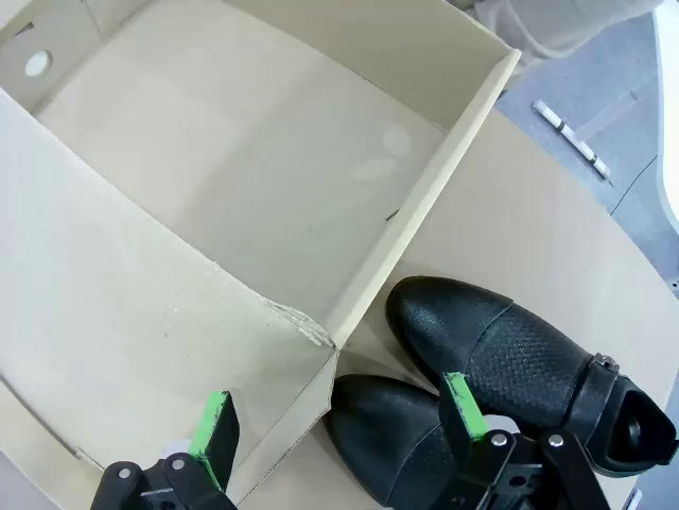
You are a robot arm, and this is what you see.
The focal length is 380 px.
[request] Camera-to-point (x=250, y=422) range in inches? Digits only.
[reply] 6.5
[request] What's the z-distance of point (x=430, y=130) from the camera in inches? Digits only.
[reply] 12.3
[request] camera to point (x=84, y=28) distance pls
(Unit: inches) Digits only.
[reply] 9.7
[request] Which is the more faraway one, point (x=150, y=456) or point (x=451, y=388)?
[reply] point (x=150, y=456)
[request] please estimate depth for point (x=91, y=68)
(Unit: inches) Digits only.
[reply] 10.9
